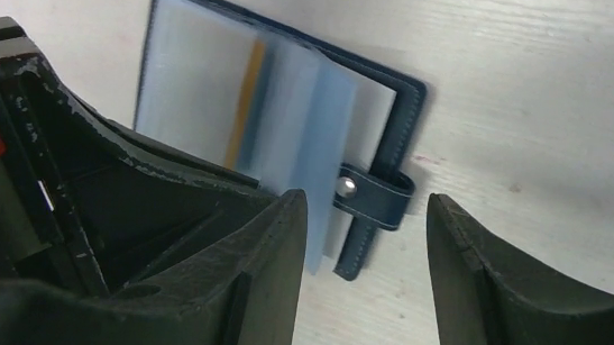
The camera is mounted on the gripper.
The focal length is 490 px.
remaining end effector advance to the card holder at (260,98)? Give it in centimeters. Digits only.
8.8
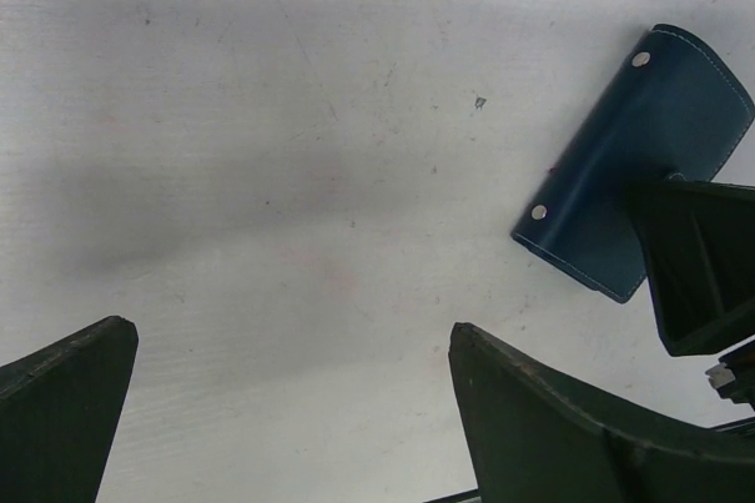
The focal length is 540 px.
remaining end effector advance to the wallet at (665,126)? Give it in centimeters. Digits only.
11.1
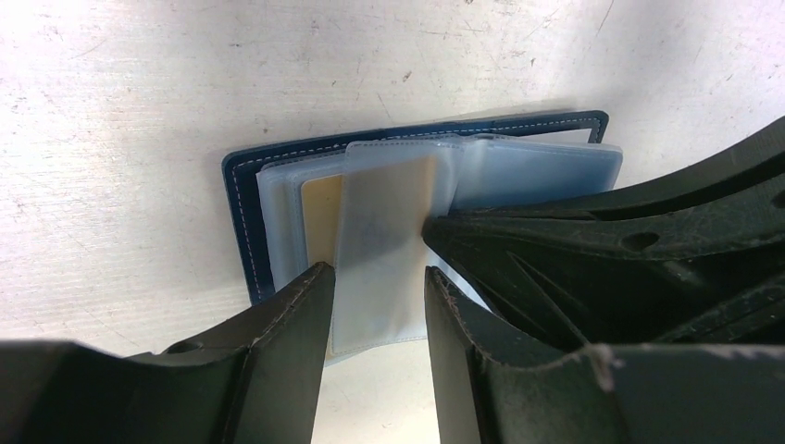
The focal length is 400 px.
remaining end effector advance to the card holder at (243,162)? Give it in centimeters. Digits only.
1.9
